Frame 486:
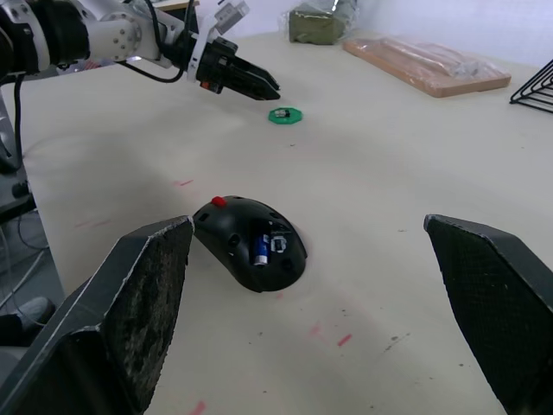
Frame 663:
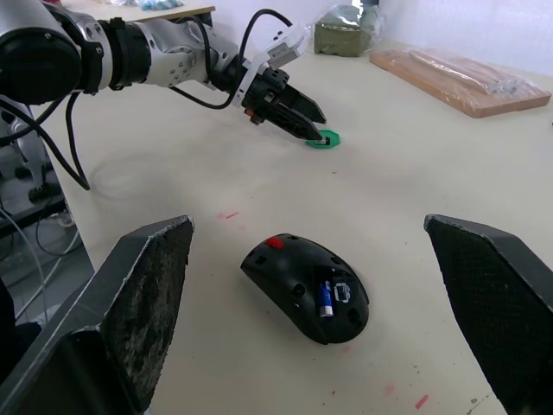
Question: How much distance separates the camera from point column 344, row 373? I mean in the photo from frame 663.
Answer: 0.214 m

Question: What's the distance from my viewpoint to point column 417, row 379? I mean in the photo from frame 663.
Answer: 0.209 m

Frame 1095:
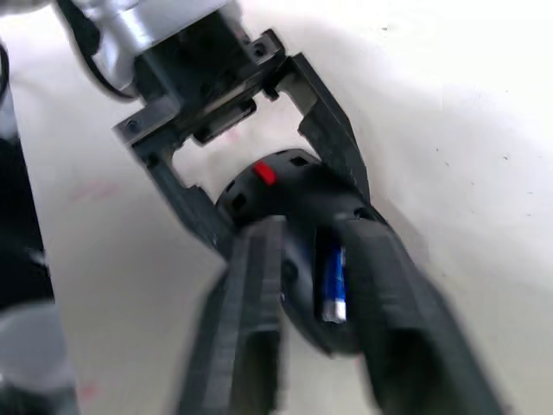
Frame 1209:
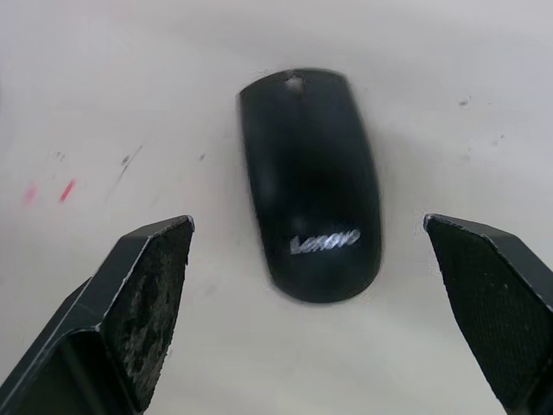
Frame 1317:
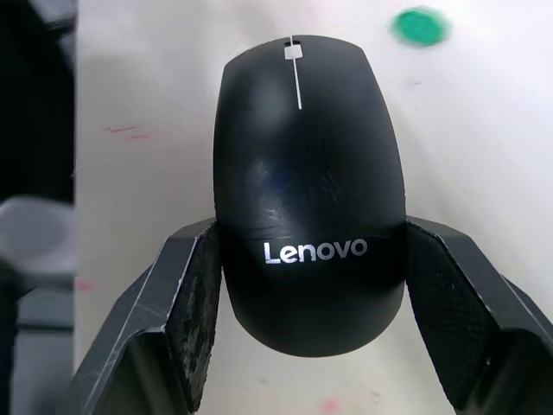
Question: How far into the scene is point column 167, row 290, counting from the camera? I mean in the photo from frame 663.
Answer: 0.080 m

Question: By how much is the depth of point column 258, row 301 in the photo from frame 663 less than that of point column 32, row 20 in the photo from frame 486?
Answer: 0.045 m

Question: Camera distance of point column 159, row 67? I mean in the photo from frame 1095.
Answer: 0.129 m

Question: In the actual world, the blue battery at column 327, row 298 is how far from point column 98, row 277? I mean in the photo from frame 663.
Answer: 0.191 m

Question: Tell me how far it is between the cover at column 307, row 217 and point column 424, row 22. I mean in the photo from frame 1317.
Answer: 0.317 m

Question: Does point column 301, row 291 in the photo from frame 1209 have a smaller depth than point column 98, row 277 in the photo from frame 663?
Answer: no

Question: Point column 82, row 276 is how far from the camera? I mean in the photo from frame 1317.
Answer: 0.203 m

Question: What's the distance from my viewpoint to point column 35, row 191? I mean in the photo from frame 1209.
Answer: 0.171 m

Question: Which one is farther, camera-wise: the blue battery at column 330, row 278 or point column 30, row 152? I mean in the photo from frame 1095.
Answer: point column 30, row 152

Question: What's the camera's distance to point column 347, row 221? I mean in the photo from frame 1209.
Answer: 0.138 m

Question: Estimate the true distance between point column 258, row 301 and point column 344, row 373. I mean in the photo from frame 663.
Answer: 0.081 m

